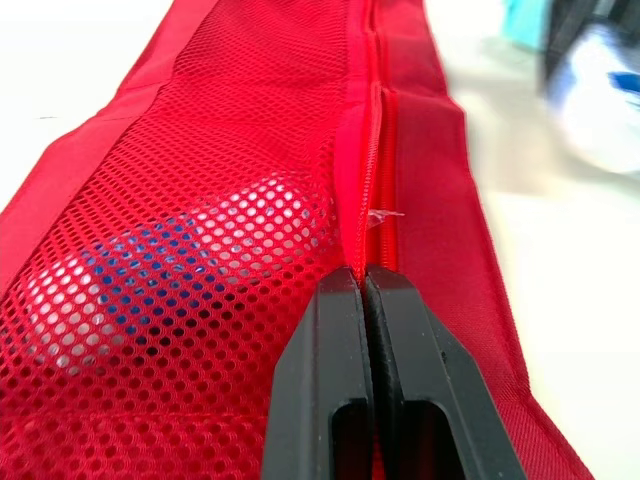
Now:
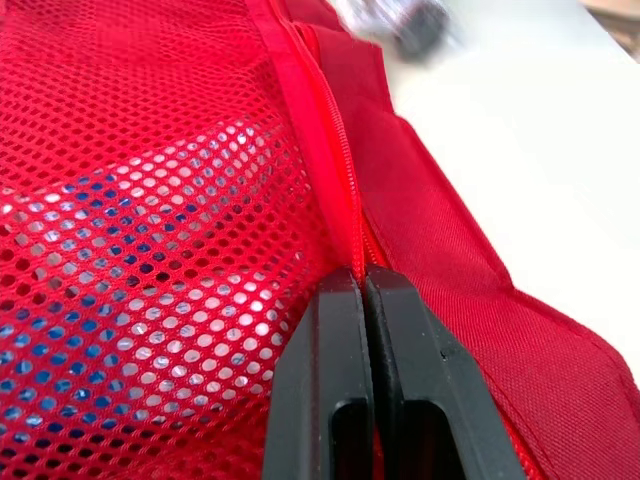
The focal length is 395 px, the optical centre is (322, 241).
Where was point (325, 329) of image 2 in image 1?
on the gripper
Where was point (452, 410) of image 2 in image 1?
on the gripper
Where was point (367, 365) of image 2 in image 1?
on the gripper
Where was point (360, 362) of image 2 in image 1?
on the gripper
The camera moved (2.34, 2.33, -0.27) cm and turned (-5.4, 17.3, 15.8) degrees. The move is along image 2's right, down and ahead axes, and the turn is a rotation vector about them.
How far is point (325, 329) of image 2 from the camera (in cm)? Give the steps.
Same point in image 1: it moves with the camera, so can't triangulate
Estimated depth ≈ 6.7 cm
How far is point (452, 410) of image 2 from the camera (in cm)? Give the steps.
Same point in image 1: it moves with the camera, so can't triangulate
Estimated depth ≈ 5.6 cm
